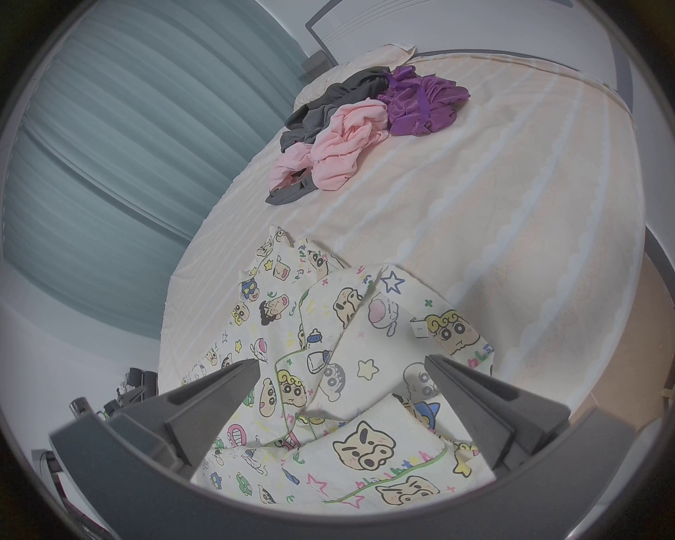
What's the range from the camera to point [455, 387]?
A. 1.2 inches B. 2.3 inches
B
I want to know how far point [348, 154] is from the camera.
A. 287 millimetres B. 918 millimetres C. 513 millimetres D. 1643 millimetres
A
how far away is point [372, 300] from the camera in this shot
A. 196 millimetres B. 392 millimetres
A
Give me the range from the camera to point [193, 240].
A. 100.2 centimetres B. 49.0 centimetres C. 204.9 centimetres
A
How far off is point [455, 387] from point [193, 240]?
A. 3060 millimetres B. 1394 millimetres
B
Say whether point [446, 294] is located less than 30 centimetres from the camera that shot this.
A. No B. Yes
B
